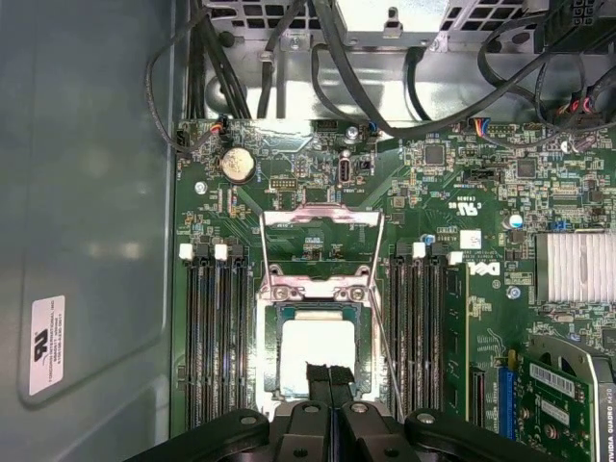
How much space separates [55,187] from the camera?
13.0 cm

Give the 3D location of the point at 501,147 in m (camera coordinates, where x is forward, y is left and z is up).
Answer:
(0.241, -0.124, 0.057)

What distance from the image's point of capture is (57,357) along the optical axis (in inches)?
5.22

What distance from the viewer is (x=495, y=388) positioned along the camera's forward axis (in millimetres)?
234

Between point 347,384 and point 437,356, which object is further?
point 437,356

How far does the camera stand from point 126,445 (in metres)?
0.187

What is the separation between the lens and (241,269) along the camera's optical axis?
0.236 metres

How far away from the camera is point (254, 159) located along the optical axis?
0.789 ft

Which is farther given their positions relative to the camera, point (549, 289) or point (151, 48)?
point (549, 289)

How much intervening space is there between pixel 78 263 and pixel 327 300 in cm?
13.6

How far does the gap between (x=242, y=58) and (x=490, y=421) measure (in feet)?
0.939

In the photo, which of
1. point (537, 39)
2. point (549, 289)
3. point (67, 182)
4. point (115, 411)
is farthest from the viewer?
point (549, 289)

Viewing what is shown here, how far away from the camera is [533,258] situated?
0.238 metres

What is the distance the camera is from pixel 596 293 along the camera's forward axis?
0.753 ft

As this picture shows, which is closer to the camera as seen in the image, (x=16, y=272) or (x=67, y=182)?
(x=16, y=272)

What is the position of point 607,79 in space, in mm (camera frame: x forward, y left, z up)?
(224, -179, 93)

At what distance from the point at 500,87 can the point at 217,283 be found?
0.208 m

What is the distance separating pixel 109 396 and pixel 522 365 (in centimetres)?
21.5

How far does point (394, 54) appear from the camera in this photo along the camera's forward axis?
25.8cm

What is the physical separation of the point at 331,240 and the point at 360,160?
2.11 inches

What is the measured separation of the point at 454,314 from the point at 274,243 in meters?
0.114

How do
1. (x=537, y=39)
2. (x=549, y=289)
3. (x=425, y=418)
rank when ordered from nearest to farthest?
(x=425, y=418)
(x=537, y=39)
(x=549, y=289)

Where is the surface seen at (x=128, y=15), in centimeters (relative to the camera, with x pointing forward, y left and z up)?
(18.2, 8.6, 10.6)
